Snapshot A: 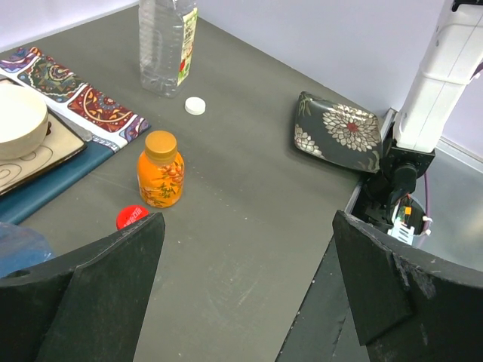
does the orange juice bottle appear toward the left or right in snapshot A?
Left.
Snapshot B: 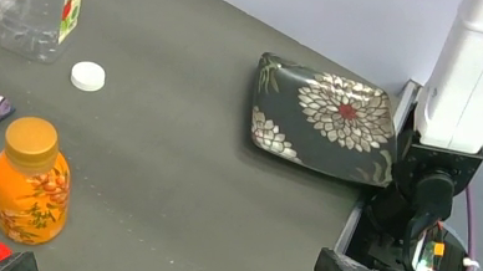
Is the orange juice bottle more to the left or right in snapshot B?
Left.
